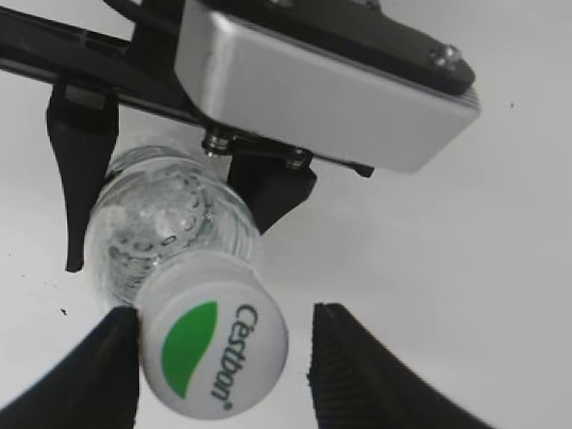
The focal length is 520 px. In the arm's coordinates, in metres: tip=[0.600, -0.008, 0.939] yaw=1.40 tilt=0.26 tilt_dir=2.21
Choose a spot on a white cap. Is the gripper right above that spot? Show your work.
White cap: pixel (214, 339)
Where the gripper would land: (229, 345)
Offset right in the picture ≈ -0.006 m
Offset up in the picture ≈ 0.010 m
Picture right, in the arm's axes = (cos(yaw), sin(yaw)) = (cos(1.40), sin(1.40)) = (0.170, 0.985)
Picture up, in the arm's axes = (-sin(yaw), cos(yaw)) = (-0.985, 0.170)
Move = offset right · picture right + offset up · picture up = -0.006 · (0.170, 0.985) + 0.010 · (-0.985, 0.170) = (-0.011, -0.004) m
New position = tip + move = (0.600, -0.008) + (-0.011, -0.004) = (0.589, -0.012) m
Length of the move = √((-0.011)² + (-0.004)²) = 0.012 m
Lined up (within 0.02 m)? 0.012 < 0.02, so yes
